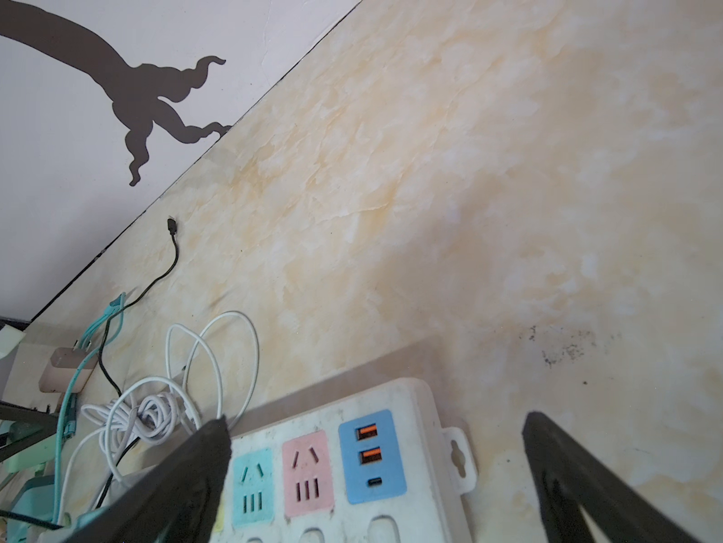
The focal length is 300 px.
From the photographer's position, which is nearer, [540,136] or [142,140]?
[540,136]

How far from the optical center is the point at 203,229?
1.259 feet

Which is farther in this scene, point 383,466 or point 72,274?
point 72,274

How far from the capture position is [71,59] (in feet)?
1.248

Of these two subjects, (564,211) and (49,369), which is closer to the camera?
(564,211)

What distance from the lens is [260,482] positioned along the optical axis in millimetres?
186

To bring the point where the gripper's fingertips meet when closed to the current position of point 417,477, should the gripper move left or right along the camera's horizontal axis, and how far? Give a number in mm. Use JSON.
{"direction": "right", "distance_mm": 22}

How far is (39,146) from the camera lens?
44.3 cm

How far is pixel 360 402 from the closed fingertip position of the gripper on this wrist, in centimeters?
7.2

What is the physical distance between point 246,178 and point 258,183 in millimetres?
31

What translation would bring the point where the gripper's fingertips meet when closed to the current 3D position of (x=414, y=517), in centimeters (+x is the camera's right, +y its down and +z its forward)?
(2.0, 5.3, 3.9)

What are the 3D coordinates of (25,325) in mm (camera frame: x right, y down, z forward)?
(-715, 106, 686)

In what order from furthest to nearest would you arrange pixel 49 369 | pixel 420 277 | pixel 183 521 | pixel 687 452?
pixel 49 369, pixel 420 277, pixel 687 452, pixel 183 521

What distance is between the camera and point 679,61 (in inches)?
6.08

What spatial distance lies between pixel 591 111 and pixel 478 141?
6.6 cm

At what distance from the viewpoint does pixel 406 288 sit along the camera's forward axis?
20.6 centimetres

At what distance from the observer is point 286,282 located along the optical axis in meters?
0.274

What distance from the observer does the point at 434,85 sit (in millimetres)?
248

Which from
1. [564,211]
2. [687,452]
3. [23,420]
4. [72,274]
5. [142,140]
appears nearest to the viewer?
[687,452]

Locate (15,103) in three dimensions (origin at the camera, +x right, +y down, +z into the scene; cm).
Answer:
(-44.2, -20.2, 40.0)

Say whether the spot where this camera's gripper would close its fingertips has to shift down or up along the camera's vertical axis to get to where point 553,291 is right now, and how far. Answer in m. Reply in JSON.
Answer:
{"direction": "up", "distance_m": 0.037}

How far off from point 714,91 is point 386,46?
0.834 ft

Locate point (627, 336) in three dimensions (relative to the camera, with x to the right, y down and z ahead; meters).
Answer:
(0.123, 0.028, 0.136)

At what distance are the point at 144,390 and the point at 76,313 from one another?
0.997 feet

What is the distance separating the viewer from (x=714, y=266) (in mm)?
126

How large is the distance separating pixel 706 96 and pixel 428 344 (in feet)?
0.620

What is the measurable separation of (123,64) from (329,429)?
494 mm
